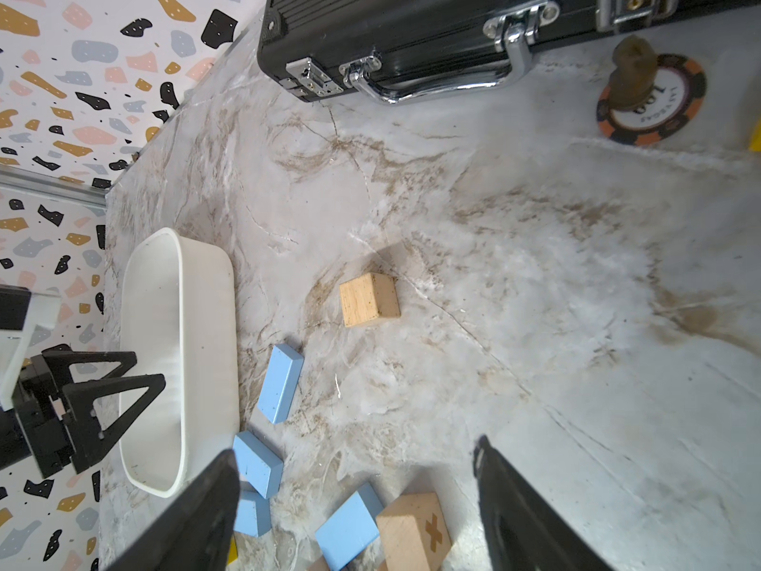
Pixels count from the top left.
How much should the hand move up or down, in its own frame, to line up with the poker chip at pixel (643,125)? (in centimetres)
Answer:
Up 8.2 cm.
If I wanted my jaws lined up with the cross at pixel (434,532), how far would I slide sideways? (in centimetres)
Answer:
Right 4.4 cm.
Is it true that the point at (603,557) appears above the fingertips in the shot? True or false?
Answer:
False.
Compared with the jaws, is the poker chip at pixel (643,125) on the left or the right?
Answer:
Right.
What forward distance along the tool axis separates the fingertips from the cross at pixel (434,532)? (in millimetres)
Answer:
47 mm.
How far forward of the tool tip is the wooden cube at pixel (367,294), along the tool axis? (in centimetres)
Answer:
12.7 cm.
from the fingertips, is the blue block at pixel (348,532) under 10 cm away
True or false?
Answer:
False.
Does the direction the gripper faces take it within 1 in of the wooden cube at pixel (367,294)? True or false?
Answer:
True.
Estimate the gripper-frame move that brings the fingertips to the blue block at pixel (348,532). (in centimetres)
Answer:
Left 0.9 cm, then down 16.4 cm, then forward 6.8 cm.
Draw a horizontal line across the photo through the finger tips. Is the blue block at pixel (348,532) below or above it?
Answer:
Below.
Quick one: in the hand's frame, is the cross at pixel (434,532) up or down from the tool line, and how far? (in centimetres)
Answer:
Down 12.1 cm.
